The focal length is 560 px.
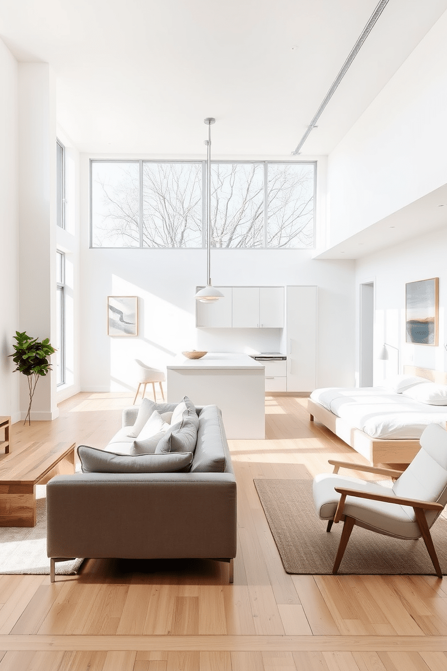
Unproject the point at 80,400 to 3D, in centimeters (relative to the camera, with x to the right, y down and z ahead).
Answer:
(-238, 109, 925)

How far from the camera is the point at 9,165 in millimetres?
6799

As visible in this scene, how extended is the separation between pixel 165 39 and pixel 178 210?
4.43 meters

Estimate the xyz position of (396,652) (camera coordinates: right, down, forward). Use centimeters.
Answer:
(72, 133, 234)

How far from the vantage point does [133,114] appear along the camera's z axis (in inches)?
329

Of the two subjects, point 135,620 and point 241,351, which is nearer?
point 135,620

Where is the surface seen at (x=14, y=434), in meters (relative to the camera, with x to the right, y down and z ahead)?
(-2.46, 1.17, 6.49)

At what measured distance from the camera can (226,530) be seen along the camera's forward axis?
2.89 metres

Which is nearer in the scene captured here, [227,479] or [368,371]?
[227,479]

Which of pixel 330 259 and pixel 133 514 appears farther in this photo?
pixel 330 259

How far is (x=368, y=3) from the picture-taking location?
217 inches

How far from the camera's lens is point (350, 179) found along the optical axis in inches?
342

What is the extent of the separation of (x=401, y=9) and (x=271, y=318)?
18.8 ft

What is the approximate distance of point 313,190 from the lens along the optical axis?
1070 cm

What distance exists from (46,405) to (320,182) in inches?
256

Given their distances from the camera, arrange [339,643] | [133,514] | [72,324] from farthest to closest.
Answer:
1. [72,324]
2. [133,514]
3. [339,643]

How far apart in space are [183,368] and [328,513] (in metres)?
3.48

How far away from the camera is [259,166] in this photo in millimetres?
10585

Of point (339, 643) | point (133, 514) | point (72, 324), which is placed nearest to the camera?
point (339, 643)

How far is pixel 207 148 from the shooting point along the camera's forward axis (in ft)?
33.2

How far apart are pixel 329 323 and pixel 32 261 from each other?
5.63 meters

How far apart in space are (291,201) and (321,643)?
30.2 feet

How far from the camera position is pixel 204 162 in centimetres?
1053
